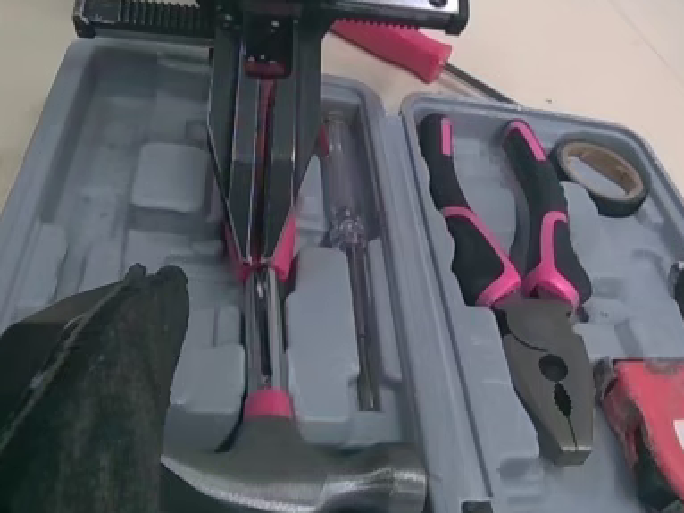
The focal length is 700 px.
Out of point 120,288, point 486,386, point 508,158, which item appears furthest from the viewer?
point 508,158

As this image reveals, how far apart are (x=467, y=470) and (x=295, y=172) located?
98 millimetres

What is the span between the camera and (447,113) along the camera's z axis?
296mm

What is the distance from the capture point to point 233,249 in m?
0.213

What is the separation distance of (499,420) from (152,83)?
0.180 m

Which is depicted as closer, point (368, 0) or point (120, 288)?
point (120, 288)

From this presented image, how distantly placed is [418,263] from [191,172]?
0.262 feet

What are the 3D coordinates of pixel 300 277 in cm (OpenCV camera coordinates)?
(-1.3, 0.6, 21.6)

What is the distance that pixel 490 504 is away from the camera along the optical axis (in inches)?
7.03

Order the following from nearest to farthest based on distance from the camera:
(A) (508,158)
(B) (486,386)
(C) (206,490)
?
1. (C) (206,490)
2. (B) (486,386)
3. (A) (508,158)

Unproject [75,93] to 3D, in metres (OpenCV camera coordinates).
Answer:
(-0.091, -0.056, 0.240)

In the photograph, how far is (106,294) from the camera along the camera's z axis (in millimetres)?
82

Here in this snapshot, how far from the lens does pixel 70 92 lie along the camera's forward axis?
240mm

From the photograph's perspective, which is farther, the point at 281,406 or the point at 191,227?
the point at 191,227

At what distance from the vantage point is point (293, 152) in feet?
0.688

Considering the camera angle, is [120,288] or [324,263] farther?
[324,263]

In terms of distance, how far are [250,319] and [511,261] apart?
0.098 metres

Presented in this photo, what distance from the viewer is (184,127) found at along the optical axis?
0.262 metres

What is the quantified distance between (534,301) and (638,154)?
12.1 cm

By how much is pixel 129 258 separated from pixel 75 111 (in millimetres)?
61

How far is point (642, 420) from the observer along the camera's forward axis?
0.204 meters

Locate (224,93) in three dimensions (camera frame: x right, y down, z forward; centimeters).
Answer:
(-3.6, -4.9, 21.1)

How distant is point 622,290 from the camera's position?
0.254m
